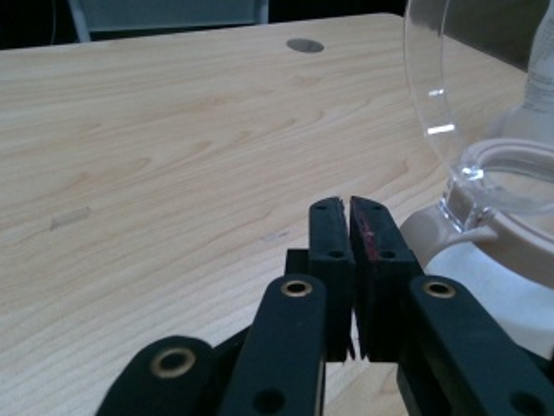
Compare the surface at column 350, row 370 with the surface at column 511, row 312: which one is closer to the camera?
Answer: The surface at column 511, row 312 is nearer the lens.
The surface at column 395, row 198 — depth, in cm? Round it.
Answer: 28 cm.
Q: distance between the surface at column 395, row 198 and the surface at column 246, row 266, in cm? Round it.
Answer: Estimated: 13 cm.
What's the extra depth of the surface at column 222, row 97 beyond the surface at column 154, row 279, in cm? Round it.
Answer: Around 16 cm deeper.
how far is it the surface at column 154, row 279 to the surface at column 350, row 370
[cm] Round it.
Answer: Estimated: 11 cm.
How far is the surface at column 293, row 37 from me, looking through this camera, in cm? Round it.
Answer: Maybe 51 cm.
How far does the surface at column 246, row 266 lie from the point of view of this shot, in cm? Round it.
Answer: Close to 22 cm.
